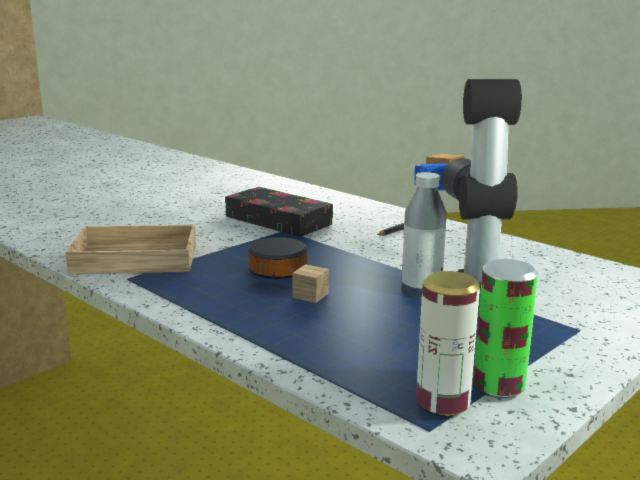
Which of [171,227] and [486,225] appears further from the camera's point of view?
[171,227]

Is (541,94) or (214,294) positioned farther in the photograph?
(541,94)

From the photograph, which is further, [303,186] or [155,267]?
[303,186]

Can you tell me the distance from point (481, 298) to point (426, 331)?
7.7 cm

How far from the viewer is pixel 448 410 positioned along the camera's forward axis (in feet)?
2.37

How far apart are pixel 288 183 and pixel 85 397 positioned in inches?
47.29

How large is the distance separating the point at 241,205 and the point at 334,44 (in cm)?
270.9

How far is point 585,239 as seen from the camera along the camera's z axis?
3.78 m

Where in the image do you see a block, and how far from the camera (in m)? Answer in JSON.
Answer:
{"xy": [310, 283], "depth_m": 0.976}

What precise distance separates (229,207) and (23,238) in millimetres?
340

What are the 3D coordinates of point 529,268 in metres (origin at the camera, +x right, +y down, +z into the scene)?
(0.205, 0.028, 0.735)

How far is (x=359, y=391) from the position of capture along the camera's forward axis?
30.43 inches

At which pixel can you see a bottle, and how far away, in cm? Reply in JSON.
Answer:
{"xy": [423, 235], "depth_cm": 96.6}

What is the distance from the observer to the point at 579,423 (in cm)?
72.4

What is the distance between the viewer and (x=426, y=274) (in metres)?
0.98

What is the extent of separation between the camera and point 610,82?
4053 millimetres

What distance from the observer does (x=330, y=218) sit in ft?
4.20

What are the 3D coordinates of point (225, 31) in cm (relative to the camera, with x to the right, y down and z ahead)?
(-47.1, -103.8, 374.9)

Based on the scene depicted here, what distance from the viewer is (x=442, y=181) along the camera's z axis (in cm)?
114.2
